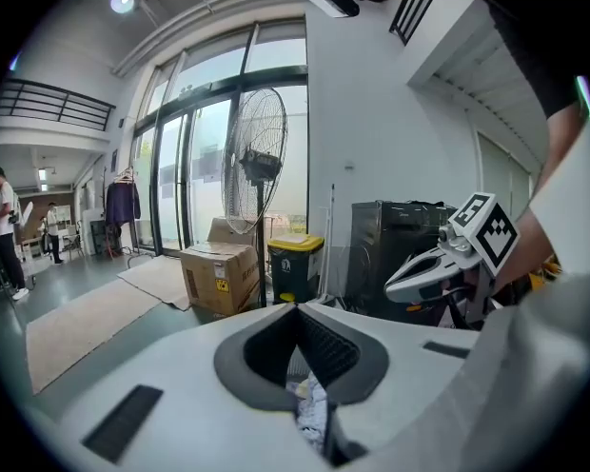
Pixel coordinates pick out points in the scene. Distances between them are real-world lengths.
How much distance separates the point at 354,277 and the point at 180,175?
241.9 centimetres

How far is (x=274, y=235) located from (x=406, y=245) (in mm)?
1188

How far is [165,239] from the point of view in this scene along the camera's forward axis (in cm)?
189.6

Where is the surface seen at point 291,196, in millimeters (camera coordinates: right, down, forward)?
(-36, -438, 1553)

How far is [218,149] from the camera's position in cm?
154.0

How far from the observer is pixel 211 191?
1.66 metres

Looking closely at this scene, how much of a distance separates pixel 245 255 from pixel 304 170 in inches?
42.45

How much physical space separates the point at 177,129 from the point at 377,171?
9.154 feet

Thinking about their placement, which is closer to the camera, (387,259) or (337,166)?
(387,259)

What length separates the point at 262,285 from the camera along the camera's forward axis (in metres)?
0.88

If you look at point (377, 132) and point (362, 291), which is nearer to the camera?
point (362, 291)

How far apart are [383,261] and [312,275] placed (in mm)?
603

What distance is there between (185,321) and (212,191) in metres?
1.50

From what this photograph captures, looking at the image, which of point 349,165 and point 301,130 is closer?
point 349,165

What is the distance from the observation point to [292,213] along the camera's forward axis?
158.5 cm

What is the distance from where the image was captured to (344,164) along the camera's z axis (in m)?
1.18

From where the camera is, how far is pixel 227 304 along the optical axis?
903 mm

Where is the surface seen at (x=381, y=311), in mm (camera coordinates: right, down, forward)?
(446, 394, 635)

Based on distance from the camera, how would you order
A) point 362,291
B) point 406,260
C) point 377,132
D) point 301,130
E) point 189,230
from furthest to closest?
1. point 189,230
2. point 301,130
3. point 377,132
4. point 362,291
5. point 406,260

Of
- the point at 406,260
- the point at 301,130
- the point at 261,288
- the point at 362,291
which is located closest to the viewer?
the point at 406,260

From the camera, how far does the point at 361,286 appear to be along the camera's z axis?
0.78 meters

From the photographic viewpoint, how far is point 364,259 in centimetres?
74.3

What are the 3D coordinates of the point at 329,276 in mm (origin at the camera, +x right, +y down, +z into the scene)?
(293, 342, 1173)
